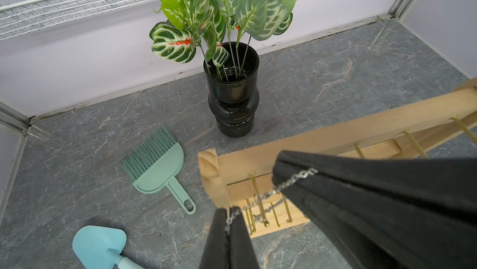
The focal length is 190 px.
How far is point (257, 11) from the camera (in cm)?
25.8
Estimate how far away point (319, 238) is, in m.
0.329
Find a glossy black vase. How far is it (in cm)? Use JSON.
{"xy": [233, 102], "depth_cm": 33.5}
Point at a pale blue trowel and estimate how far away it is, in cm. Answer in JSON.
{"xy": [99, 249], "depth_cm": 34.5}
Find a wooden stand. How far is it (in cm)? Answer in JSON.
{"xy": [330, 131], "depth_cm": 14.0}
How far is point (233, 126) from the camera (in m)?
0.399
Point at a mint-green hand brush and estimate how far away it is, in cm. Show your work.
Position in the image: (159, 170)
Edges: (142, 142), (187, 213)
Span in pixels = √((187 - 142)² + (213 - 142)²) = 84 px
Actual span ≈ 18.5 cm
Distance from the camera = focal length × actual span / span in pixels = 190 × 18.5 / 84 = 41.8 cm
